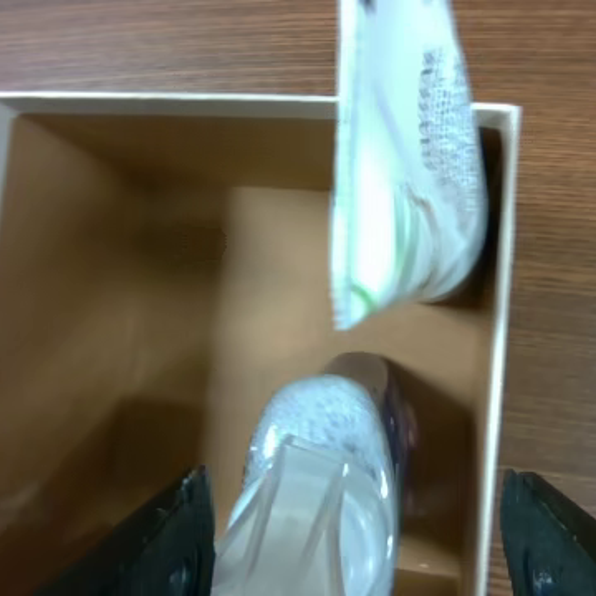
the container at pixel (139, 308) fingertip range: 8.9 inches
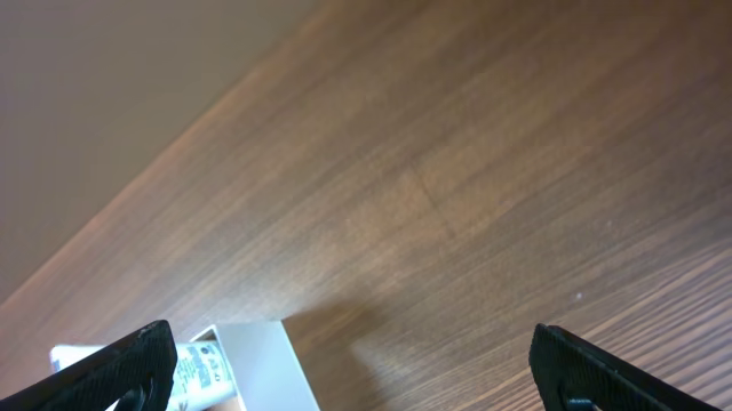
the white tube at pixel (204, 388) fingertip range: 10.3 inches
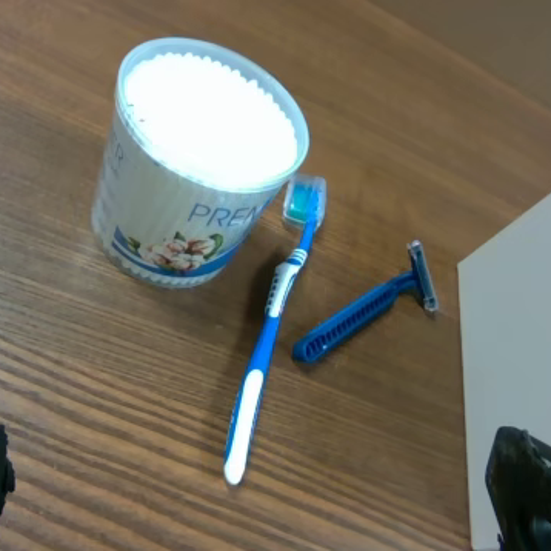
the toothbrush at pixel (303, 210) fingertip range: 8.6 inches
